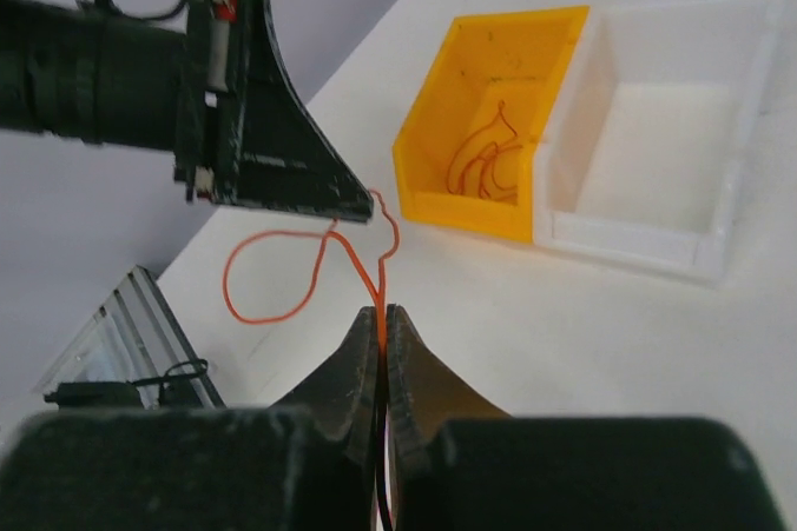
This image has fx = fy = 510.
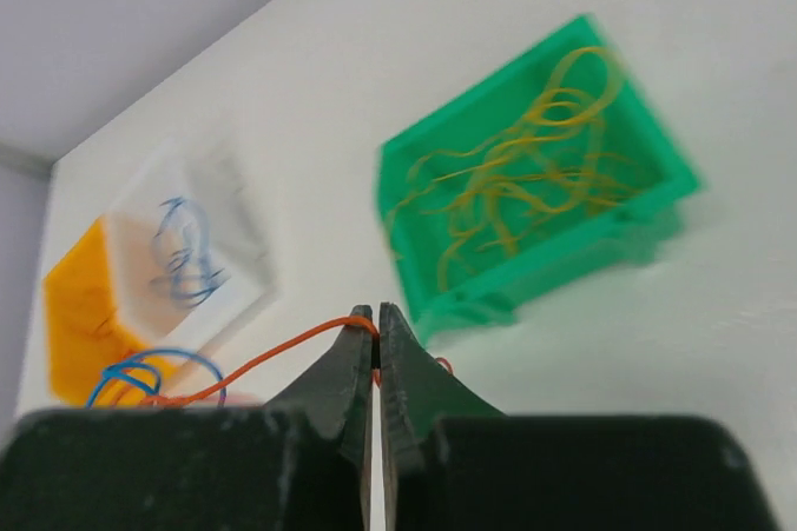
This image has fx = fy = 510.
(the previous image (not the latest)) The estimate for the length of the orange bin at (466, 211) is 183 mm.
